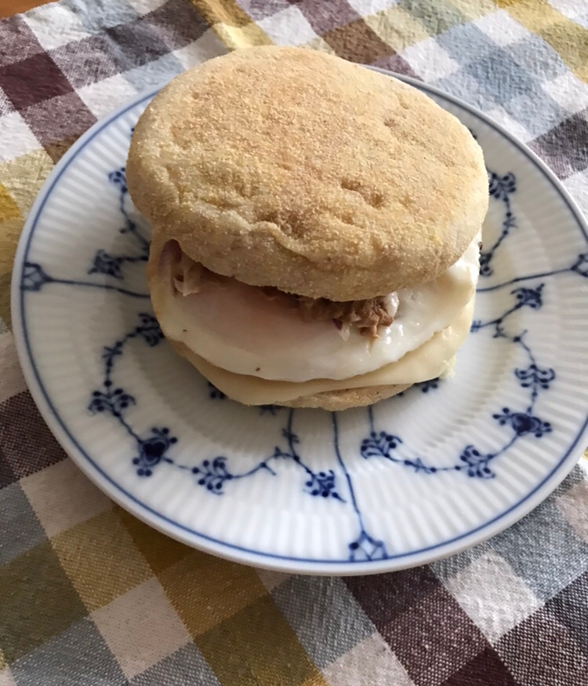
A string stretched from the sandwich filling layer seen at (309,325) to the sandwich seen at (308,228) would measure 4 cm.
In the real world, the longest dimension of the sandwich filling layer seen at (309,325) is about 9 cm.
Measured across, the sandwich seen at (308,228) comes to 9 cm.
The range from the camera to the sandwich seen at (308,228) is 25 cm.
